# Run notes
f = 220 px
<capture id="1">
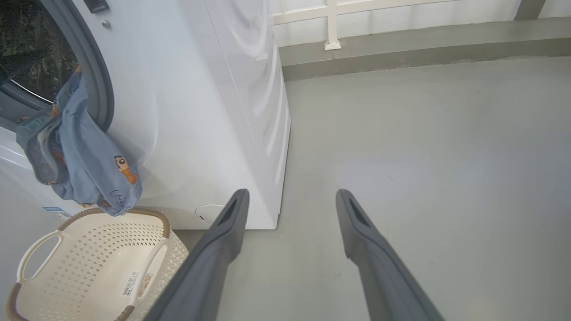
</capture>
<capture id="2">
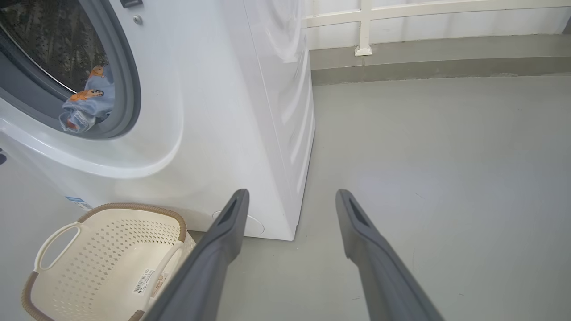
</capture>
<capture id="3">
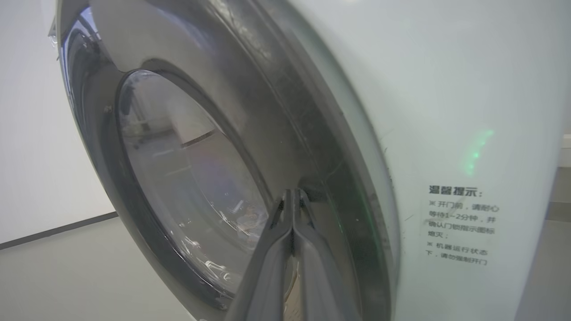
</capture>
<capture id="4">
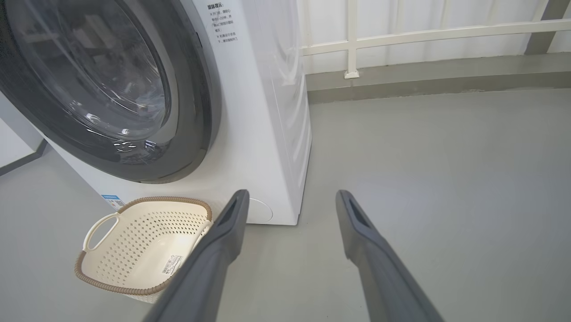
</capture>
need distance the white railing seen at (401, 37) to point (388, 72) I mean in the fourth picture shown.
6.1 inches.
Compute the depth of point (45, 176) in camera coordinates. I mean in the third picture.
42.1 inches.
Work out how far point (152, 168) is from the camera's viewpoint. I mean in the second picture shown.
14.3 inches.
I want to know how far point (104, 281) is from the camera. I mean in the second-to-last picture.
31.8 inches.
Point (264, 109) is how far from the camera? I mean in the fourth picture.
13.8 inches.
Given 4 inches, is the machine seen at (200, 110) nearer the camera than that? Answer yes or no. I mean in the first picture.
No.
